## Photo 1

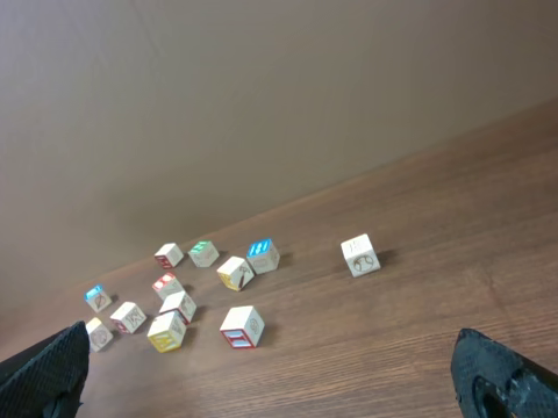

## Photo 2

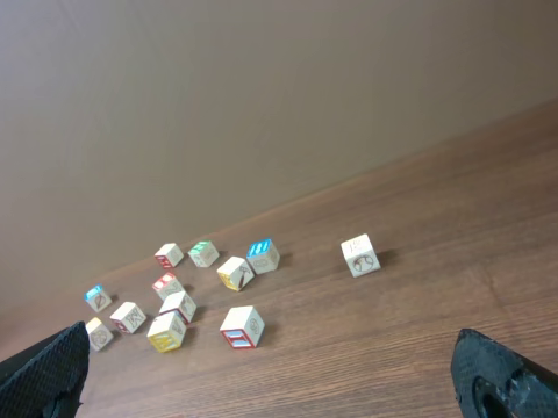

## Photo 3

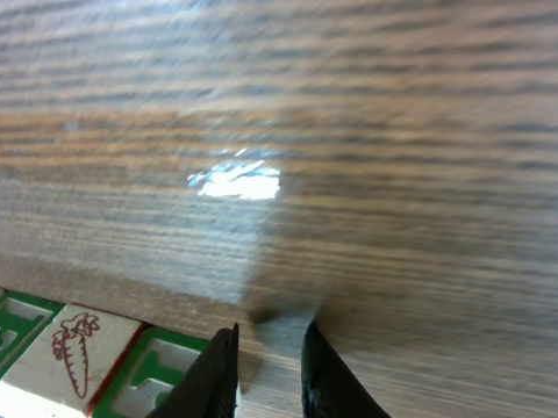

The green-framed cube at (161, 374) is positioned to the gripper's left.
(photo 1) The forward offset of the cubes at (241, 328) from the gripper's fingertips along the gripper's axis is 8.3 in.
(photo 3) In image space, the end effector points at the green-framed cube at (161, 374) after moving down.
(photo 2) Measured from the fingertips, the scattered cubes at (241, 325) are 11.2 in away.
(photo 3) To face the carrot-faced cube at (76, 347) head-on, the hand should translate 2.3 in to the left and 0.5 in down.
